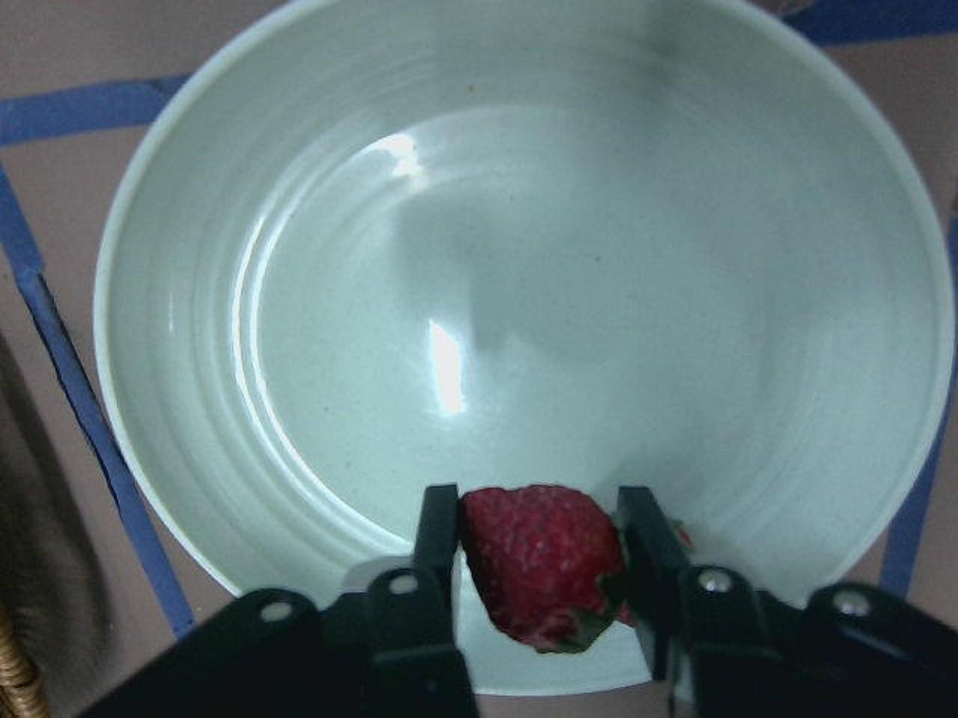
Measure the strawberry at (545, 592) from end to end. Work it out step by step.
Physical span ≈ 3.2 cm
Endpoints: (540, 485), (548, 650)
Span in the image = sqrt((548 - 540)^2 + (650 - 485)^2) = 165 px
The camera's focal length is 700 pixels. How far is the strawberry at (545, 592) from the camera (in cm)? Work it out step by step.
Depth = focal length * physical span / span in the image = 700 * 3.2 / 165 = 13.6 cm
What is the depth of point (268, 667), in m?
0.097
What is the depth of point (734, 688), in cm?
8.0
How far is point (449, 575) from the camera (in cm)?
12.2
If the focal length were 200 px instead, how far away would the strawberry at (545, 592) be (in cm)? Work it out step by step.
Depth = focal length * physical span / span in the image = 200 * 3.2 / 165 = 3.9 cm
